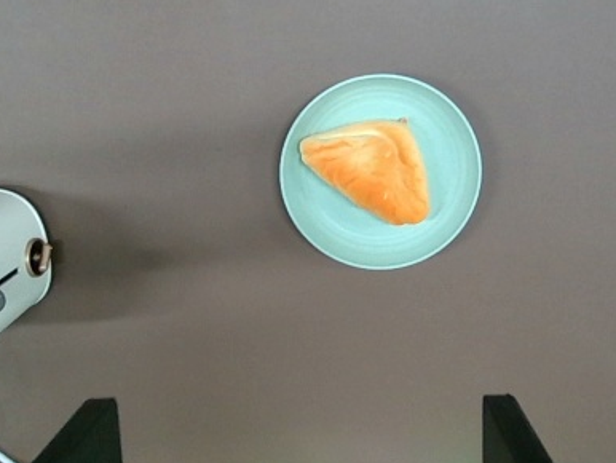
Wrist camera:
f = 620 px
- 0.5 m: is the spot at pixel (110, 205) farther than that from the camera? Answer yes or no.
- yes
